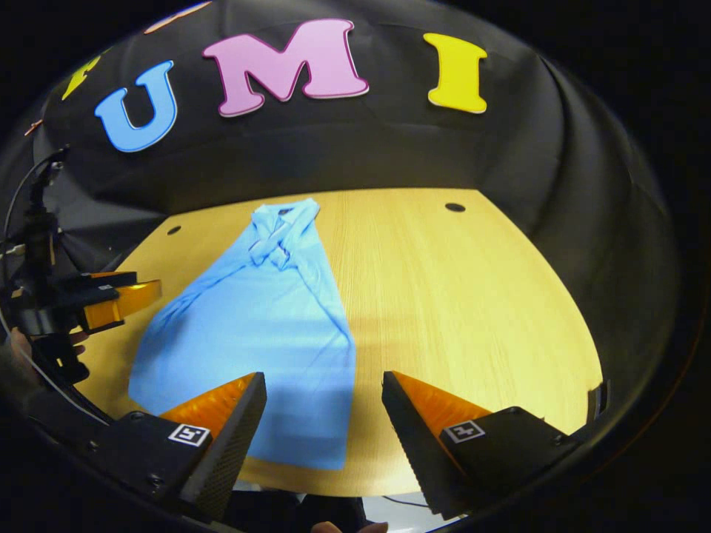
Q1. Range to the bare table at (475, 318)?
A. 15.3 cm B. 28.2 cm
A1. B

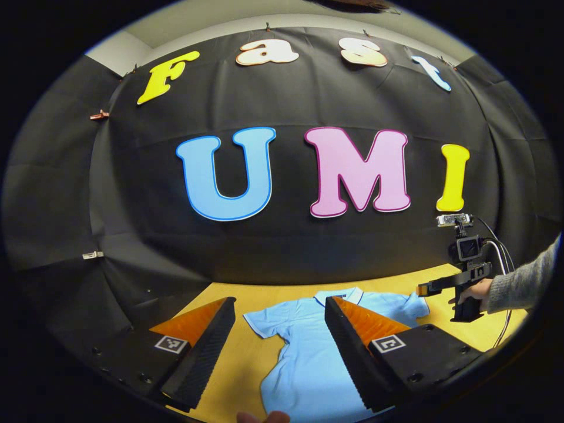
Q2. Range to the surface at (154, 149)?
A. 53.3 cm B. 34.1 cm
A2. A

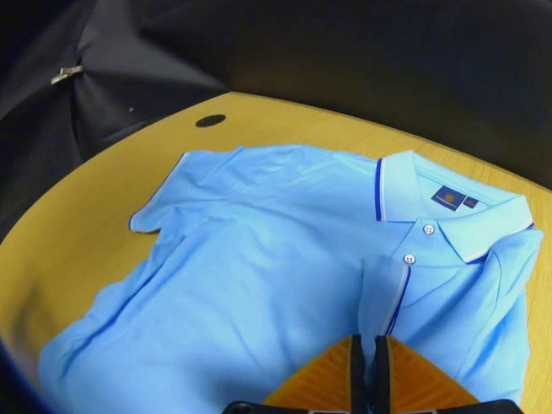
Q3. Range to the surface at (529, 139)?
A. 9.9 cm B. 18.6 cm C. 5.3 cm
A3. B

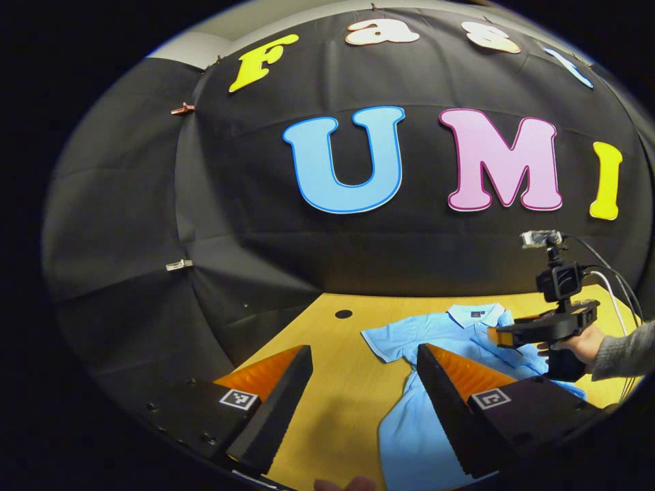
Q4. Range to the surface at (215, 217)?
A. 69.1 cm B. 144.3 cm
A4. A

